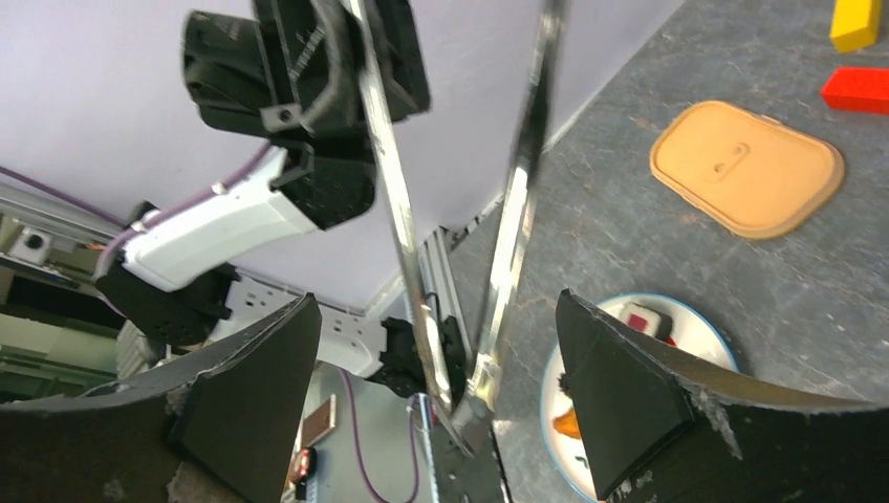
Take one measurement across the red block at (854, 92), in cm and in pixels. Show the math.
True size ≈ 3.4 cm
Edges: (854, 110), (856, 67)
Size in the image = sqrt((856 - 854)^2 + (110 - 67)^2) = 43 px
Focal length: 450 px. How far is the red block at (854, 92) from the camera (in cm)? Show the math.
Depth = focal length * true size / size in the image = 450 * 3.4 / 43 = 35.6 cm
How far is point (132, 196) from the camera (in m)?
0.730
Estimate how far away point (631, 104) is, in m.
0.598
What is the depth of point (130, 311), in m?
0.423
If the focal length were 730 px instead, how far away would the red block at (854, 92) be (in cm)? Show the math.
Depth = focal length * true size / size in the image = 730 * 3.4 / 43 = 57.7 cm
